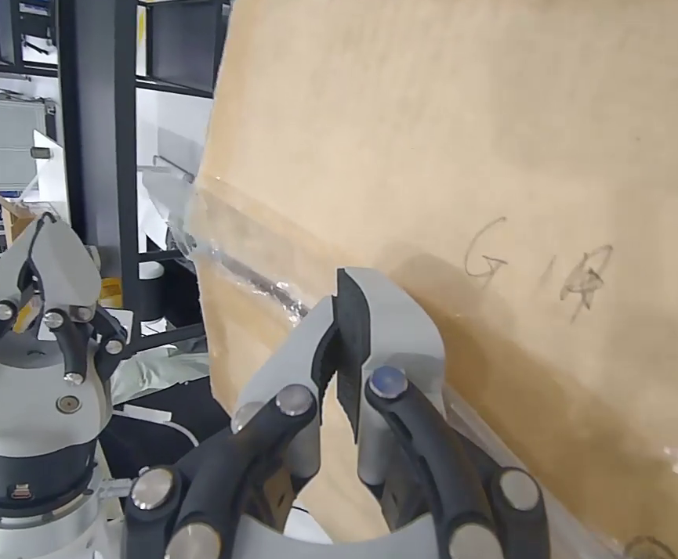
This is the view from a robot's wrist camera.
Q1. How far away does the surface at [459, 149] sit from the point where this was shot?
A1. about 10.6 cm

Q2. The surface at [23, 254] is further than the surface at [390, 347] by how much?
A2. about 8.9 cm

Q3. Depth-wise, the surface at [560, 474] or the surface at [346, 84]: which comes first?
A3. the surface at [560, 474]

Q4. How far would I have to move to get from the surface at [459, 149] to the surface at [346, 84] in a straight line?
A4. about 5.4 cm

Q5. i need the depth for the surface at [403, 444]
A5. about 7.6 cm

Q6. What's the range from the camera to the surface at [584, 93]?
A6. about 8.3 cm

Q7. Straight-line distance, the surface at [584, 93] to the surface at [23, 254]?
A7. about 23.1 cm

